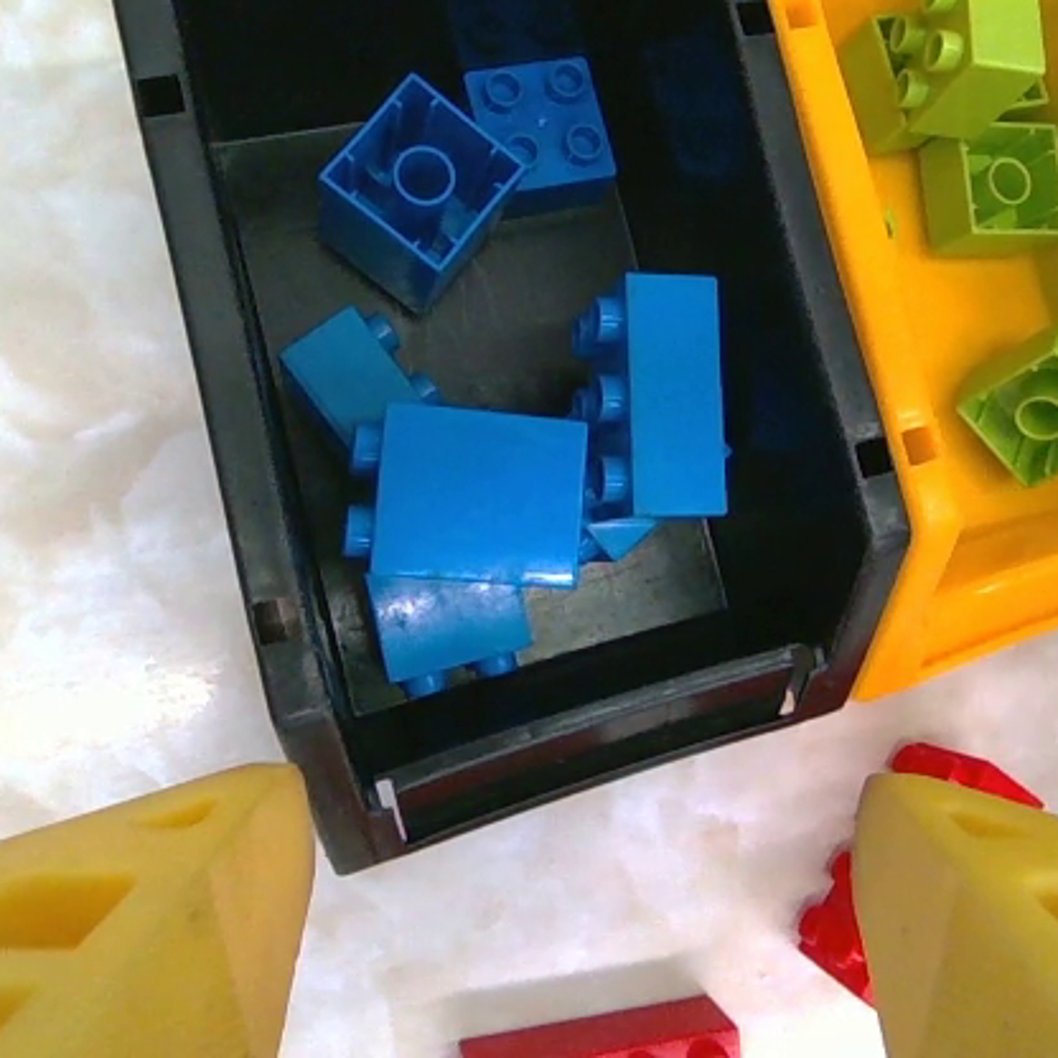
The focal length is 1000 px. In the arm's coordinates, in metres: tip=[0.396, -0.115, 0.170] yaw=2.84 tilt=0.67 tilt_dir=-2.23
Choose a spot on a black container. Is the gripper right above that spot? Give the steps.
Black container: at (273, 13)
Where the gripper would land: (420, 707)
Gap right in the picture ~ -0.038 m
Gap up in the picture ~ 0.135 m
Picture right, in the arm's axes = (cos(yaw), sin(yaw)) = (cos(2.84), sin(2.84)) = (-0.955, 0.297)
Picture up, in the arm's axes = (-sin(yaw), cos(yaw)) = (-0.297, -0.955)
Move = gap right * picture right + gap up * picture up = -0.038 * (-0.955, 0.297) + 0.135 * (-0.297, -0.955) = (-0.004, -0.140) m
Target = tip + move = (0.396, -0.115) + (-0.004, -0.140) = (0.392, -0.255) m
Length of the move = sqrt((-0.004)**2 + (-0.140)**2) = 0.140 m
Lined up (within 0.02 m)? 0.140 >= 0.02, so no
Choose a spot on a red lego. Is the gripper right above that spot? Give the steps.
Red lego: at (906, 754)
Where the gripper would land: (420, 707)
Gap right in the picture ~ 0.132 m
Gap up in the picture ~ -0.016 m
Picture right, in the arm's axes = (cos(yaw), sin(yaw)) = (cos(2.84), sin(2.84)) = (-0.955, 0.297)
Picture up, in the arm's axes = (-sin(yaw), cos(yaw)) = (-0.297, -0.955)
Move = gap right * picture right + gap up * picture up = 0.132 * (-0.955, 0.297) + (-0.016) * (-0.297, -0.955) = (-0.121, 0.054) m
Target = tip + move = (0.396, -0.115) + (-0.121, 0.054) = (0.275, -0.061) m
Length of the move = sqrt((-0.121)**2 + 0.054**2) = 0.133 m
Lined up (within 0.02 m)? 0.133 >= 0.02, so no
